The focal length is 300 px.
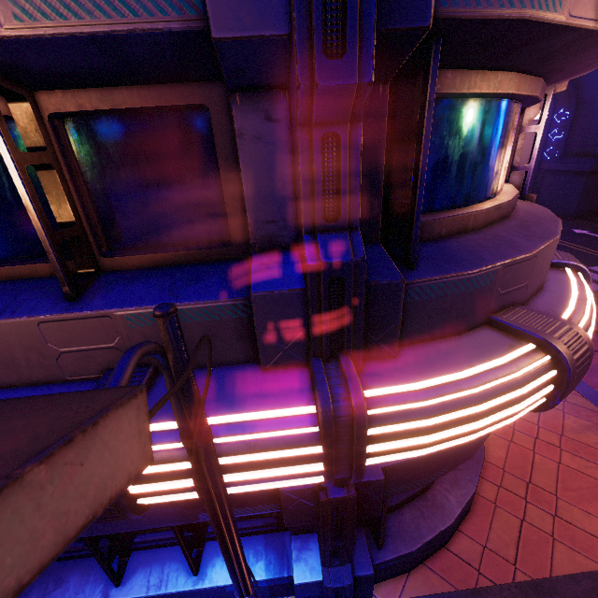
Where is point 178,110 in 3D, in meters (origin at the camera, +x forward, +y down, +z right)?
(2.42, -1.53, -0.97)

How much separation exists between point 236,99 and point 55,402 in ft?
7.38

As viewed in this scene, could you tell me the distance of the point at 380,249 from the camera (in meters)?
2.64

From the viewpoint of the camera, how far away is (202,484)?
1.77 meters

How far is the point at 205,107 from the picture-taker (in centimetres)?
237

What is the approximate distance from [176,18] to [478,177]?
10.2ft

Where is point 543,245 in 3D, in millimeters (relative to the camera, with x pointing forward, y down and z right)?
(3080, -553, 2517)

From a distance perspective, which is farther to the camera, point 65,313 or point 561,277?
point 561,277

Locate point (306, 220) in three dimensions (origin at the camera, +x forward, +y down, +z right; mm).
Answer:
(2045, -540, 48)

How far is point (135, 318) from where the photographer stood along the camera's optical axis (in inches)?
95.3

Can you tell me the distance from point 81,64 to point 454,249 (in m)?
3.20

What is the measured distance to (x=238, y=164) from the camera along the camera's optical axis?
247 cm

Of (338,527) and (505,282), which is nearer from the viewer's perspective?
(505,282)

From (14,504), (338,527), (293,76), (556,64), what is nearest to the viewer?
(14,504)

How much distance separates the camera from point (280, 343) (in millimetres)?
2486

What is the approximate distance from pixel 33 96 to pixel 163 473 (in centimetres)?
282

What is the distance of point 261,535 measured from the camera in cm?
489

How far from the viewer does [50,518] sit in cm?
48

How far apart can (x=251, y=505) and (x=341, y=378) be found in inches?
101

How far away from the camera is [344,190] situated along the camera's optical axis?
1965 mm

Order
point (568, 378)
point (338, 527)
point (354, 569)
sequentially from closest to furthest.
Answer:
point (568, 378), point (338, 527), point (354, 569)

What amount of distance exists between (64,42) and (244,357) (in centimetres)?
236
